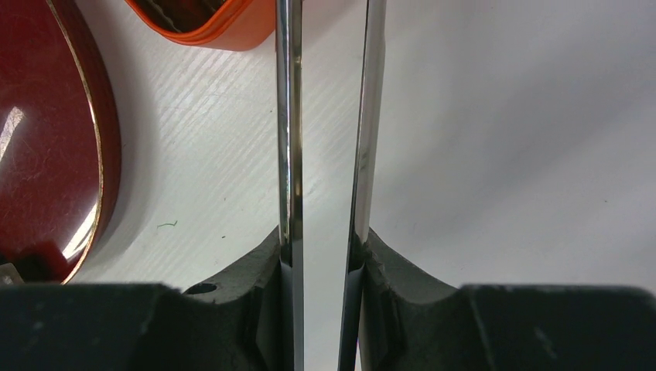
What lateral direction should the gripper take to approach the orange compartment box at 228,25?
Left
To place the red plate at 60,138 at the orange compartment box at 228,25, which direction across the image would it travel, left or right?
Right
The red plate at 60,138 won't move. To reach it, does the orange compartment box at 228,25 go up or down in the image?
Down
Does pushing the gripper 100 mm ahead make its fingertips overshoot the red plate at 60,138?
Yes
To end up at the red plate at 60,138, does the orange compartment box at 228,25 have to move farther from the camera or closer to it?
Farther
